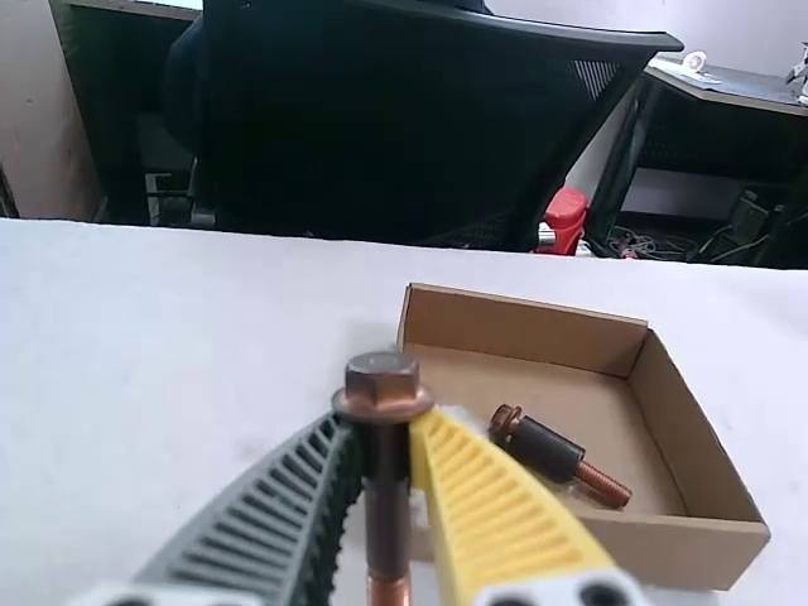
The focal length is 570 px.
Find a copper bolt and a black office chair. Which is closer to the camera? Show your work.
Copper bolt: at (384, 469), depth ≈ 11.8 cm
Black office chair: at (418, 114), depth ≈ 57.2 cm
Comparison: 11.8 < 57.2
Closer: copper bolt
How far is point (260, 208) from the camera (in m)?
0.635
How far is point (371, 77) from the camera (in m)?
0.533
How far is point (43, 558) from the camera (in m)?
0.213
